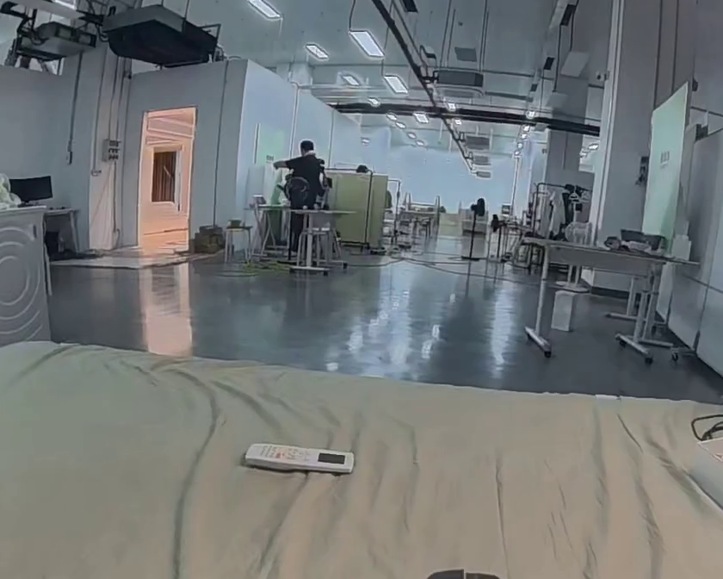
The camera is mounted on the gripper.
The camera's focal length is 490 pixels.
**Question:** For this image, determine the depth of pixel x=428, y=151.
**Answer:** Roughly 7032 mm.

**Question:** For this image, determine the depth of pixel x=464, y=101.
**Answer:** Roughly 7136 mm.

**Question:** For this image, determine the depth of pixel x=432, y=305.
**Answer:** Roughly 4397 mm.

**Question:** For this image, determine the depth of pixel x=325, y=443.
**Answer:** Roughly 747 mm.

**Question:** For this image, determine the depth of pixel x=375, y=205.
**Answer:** Roughly 6892 mm.

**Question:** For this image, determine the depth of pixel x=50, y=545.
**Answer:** Roughly 454 mm.

